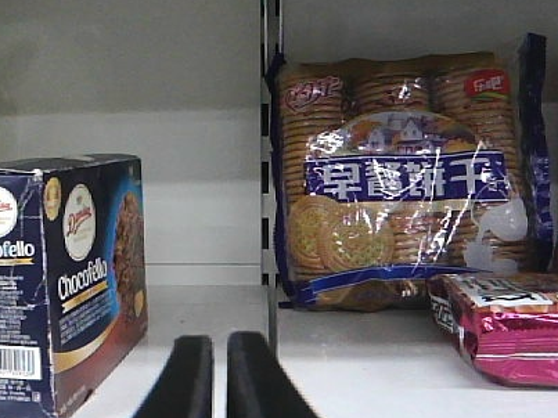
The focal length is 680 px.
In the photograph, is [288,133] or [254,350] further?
[288,133]

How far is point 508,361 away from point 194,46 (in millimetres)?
362

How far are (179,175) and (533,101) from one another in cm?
28.4

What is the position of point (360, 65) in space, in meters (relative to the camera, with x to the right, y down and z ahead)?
(0.060, -0.107, 0.521)

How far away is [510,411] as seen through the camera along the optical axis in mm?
322

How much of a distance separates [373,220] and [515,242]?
10.0 cm

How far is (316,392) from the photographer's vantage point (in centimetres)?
35.1

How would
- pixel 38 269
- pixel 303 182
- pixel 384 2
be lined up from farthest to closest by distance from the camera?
pixel 384 2, pixel 303 182, pixel 38 269

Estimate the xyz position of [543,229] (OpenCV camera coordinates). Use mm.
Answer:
(189, 15, 518)

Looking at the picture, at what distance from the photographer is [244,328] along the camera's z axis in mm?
469

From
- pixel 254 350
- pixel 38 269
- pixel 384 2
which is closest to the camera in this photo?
pixel 254 350

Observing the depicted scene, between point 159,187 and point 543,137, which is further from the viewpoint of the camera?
point 159,187

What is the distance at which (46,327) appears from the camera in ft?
0.994

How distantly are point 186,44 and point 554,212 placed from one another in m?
0.322

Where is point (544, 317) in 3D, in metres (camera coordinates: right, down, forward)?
(0.125, 0.052, 0.339)

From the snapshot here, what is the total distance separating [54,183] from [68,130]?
0.959 ft

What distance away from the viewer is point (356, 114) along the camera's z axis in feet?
1.657

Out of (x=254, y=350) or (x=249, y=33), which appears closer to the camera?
(x=254, y=350)

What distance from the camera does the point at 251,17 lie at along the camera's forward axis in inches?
22.46

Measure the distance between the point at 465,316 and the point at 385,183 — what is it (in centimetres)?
15.3

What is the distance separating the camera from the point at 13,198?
11.61 inches

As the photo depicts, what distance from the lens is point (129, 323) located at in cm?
41.8

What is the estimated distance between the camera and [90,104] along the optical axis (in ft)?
1.903
